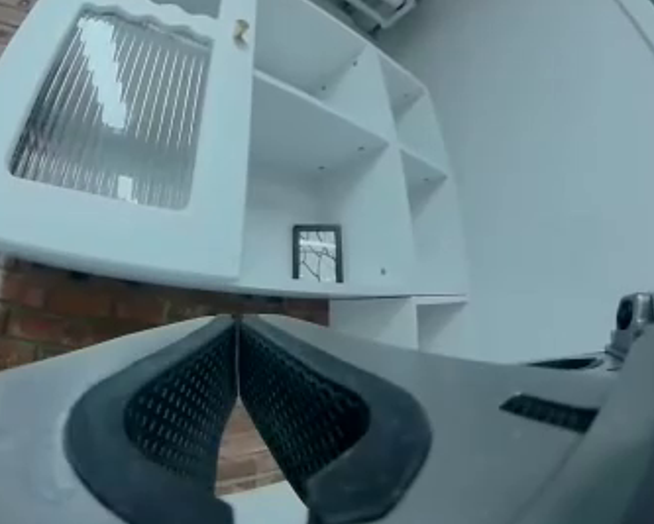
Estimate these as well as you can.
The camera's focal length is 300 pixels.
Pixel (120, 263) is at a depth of 22 cm.
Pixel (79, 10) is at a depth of 17 cm.
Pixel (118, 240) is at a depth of 21 cm.
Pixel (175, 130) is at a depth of 26 cm.
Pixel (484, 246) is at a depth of 114 cm.
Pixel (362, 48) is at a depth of 69 cm.
